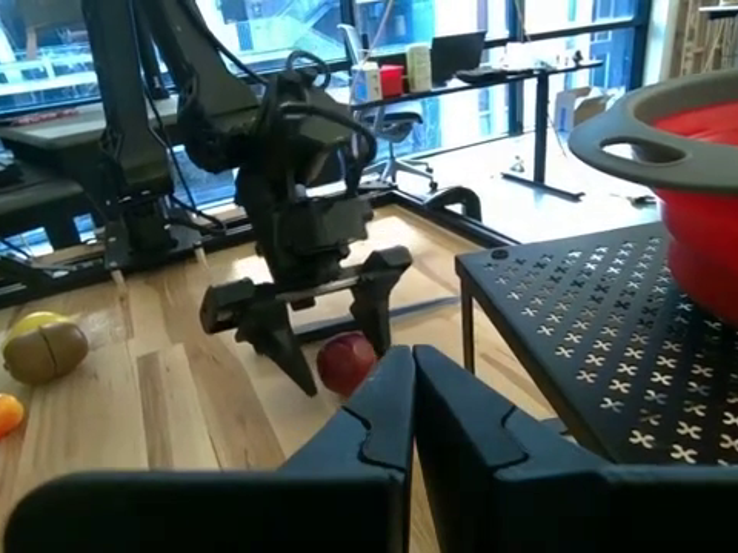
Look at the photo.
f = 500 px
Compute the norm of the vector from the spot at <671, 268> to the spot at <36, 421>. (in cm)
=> 47cm
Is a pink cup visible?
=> No
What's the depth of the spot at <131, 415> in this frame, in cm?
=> 40cm
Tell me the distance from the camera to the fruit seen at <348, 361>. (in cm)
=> 38cm
